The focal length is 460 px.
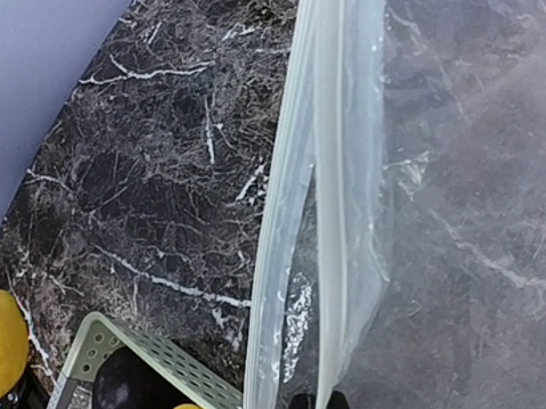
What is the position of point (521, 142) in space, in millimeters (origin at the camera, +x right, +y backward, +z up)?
(139, -228, 34)

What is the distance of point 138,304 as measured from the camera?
425mm

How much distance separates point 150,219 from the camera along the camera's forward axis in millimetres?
456

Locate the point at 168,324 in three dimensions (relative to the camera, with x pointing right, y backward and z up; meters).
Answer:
(-0.096, -0.399, -0.109)

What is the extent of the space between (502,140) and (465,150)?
0.080 ft

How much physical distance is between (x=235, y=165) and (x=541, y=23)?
287 mm

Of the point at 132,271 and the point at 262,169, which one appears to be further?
the point at 132,271

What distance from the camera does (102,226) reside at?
19.47 inches

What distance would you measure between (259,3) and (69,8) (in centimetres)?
35.9

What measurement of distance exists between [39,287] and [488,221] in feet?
1.704

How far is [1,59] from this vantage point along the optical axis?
593 millimetres

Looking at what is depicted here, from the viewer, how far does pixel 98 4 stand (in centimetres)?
67.9

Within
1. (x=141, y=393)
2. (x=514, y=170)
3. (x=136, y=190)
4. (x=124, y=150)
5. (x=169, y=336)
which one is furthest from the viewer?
(x=124, y=150)

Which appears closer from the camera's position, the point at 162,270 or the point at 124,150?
the point at 162,270

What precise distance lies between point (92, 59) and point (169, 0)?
0.161 meters

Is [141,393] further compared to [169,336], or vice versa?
[169,336]

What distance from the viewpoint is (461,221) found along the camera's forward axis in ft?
0.735

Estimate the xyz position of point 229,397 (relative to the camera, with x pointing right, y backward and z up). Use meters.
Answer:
(-0.033, -0.307, -0.138)

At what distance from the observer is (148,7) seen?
63.6cm

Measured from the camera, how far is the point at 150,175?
18.93 inches

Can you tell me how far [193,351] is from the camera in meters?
0.375

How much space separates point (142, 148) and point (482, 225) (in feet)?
1.285

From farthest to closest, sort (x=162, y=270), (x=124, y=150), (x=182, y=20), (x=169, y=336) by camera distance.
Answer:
(x=182, y=20), (x=124, y=150), (x=162, y=270), (x=169, y=336)
